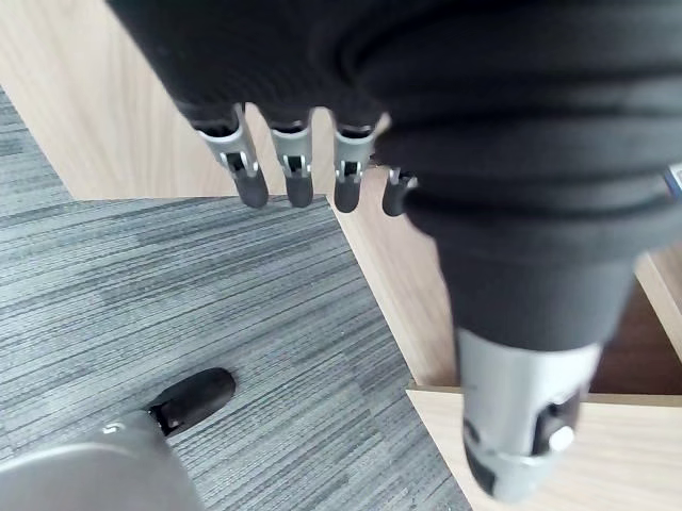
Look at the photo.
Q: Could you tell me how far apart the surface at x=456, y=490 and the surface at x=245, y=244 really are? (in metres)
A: About 0.619 m
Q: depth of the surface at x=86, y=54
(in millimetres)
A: About 246 mm
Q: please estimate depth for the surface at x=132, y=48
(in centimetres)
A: About 25.0 cm
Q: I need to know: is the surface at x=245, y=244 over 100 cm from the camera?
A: No
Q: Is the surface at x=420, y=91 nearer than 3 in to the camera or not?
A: Yes
